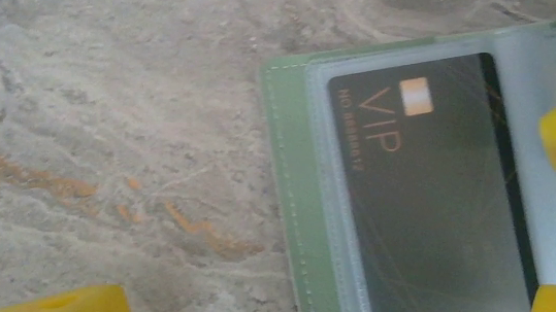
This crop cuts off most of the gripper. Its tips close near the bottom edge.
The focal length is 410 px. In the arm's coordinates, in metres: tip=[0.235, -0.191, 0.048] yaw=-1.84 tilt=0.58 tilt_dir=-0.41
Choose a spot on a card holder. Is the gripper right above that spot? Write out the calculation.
Card holder: at (404, 144)
Going straight down, the gripper lands at: (320, 285)
Error right in the picture ≈ 0.026 m
Error up in the picture ≈ 0.042 m
Picture right, in the arm's axes = (cos(yaw), sin(yaw)) = (cos(-1.84), sin(-1.84)) = (-0.266, -0.964)
Picture up, in the arm's axes = (-sin(yaw), cos(yaw)) = (0.964, -0.266)
Move = error right × picture right + error up × picture up = 0.026 × (-0.266, -0.964) + 0.042 × (0.964, -0.266) = (0.034, -0.036) m
New position = tip + move = (0.235, -0.191) + (0.034, -0.036) = (0.269, -0.227) m
Length of the move = √(0.034² + (-0.036)²) = 0.050 m
Lined up (within 0.02 m)? 0.050 ≥ 0.02, so no
